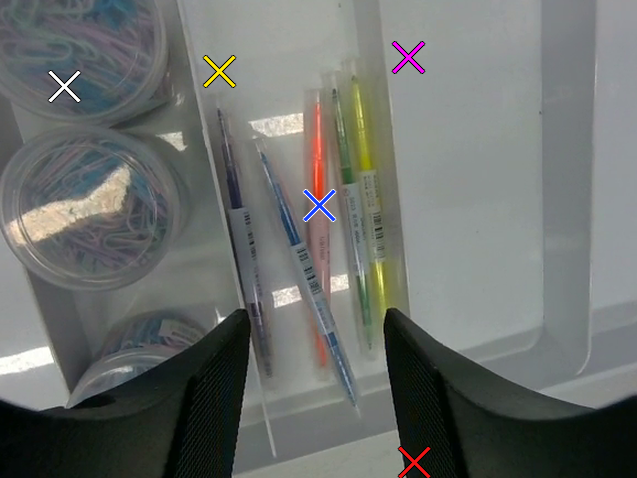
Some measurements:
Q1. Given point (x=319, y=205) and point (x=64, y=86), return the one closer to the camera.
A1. point (x=64, y=86)

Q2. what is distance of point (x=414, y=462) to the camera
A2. 99 millimeters

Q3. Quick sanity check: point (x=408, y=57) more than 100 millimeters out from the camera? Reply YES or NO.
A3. YES

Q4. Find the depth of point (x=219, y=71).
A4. 200 millimeters

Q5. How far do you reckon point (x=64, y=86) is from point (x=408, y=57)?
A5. 154 millimeters

